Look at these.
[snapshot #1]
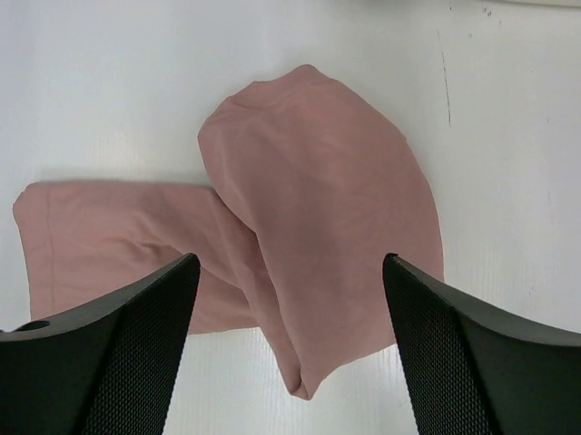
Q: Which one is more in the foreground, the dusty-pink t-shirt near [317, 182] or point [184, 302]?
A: point [184, 302]
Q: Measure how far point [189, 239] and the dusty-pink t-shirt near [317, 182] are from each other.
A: approx. 12.7 centimetres
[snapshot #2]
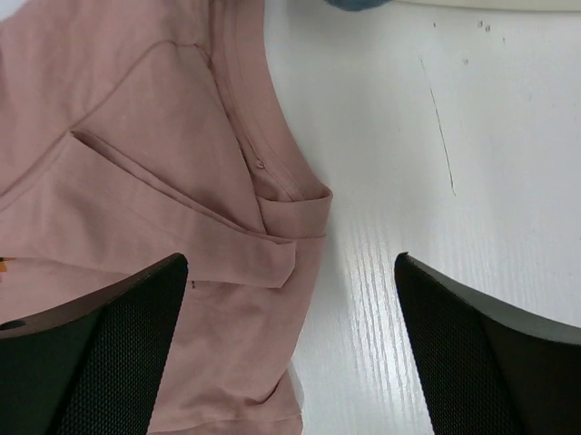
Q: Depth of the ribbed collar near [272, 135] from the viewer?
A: approx. 23.6 centimetres
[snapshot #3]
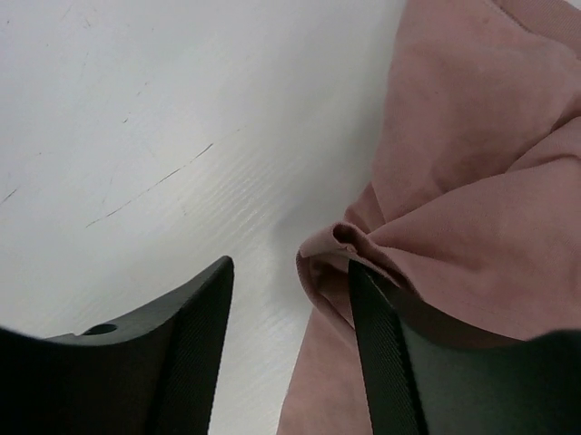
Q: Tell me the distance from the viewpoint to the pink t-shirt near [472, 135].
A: approx. 15.3 centimetres
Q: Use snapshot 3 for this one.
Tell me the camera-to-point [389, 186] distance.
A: approx. 15.7 centimetres
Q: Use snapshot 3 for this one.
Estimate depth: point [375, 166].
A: approx. 16.2 centimetres
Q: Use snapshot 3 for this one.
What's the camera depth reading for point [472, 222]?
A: approx. 14.1 centimetres
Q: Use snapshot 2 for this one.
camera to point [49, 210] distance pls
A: approx. 23.6 centimetres
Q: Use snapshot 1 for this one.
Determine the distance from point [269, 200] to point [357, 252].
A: approx. 8.1 centimetres
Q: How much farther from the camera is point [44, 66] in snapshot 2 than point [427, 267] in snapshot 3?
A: 10.0 centimetres
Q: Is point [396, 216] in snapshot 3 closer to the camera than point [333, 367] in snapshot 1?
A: yes
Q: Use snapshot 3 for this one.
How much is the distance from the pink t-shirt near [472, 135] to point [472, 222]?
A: approx. 4.0 centimetres
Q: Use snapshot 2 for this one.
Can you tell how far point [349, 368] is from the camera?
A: approx. 23.2 centimetres
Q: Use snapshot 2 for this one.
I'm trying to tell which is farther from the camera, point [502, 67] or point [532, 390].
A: point [502, 67]
